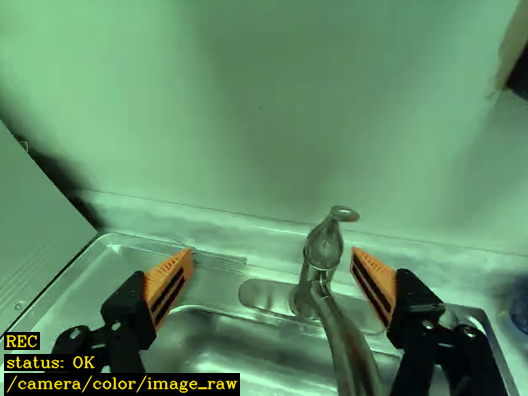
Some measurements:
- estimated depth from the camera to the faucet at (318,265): 10 in
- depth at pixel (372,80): 8 in
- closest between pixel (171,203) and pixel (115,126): pixel (115,126)
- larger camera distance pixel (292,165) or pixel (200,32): pixel (292,165)
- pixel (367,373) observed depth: 5 in
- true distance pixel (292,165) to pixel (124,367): 11 in
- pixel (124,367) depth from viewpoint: 3 in
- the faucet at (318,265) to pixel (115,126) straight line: 15 in
